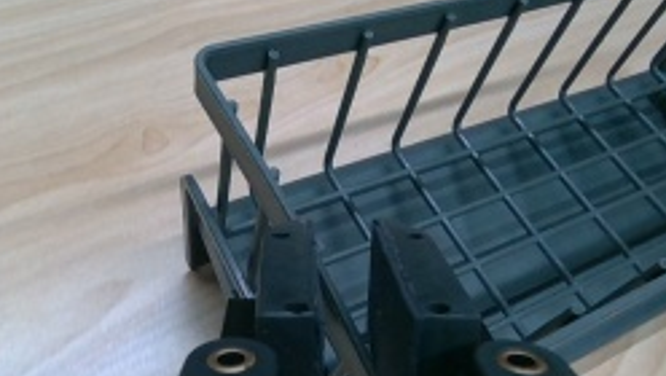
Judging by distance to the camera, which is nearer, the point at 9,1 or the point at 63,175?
the point at 63,175

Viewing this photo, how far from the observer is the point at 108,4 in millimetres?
292

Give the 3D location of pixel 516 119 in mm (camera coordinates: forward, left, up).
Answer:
(270, -81, 30)

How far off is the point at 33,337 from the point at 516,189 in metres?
0.189

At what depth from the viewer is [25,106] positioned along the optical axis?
0.797 ft

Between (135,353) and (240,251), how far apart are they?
50 millimetres

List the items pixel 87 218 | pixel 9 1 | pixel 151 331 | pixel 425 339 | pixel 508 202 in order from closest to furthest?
pixel 425 339 < pixel 151 331 < pixel 87 218 < pixel 508 202 < pixel 9 1

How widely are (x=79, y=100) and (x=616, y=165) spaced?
23.8cm

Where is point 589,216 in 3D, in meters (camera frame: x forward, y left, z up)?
(0.239, -0.101, -0.012)

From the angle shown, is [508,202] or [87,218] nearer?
[87,218]

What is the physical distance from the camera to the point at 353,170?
0.794ft

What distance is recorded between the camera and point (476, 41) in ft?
1.095

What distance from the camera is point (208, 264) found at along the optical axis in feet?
0.709

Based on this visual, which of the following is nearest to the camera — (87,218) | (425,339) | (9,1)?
(425,339)

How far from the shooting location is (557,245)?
9.43 inches

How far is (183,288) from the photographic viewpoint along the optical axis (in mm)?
208

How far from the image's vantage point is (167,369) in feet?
0.620

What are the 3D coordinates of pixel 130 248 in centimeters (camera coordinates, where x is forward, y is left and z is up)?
(21.3, 7.6, -2.3)

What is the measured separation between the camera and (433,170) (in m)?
0.249

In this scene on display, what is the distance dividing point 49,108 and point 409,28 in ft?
0.509

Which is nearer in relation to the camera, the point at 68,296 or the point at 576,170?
the point at 68,296

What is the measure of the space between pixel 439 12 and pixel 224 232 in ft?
0.328

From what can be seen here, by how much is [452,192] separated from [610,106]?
0.291 feet
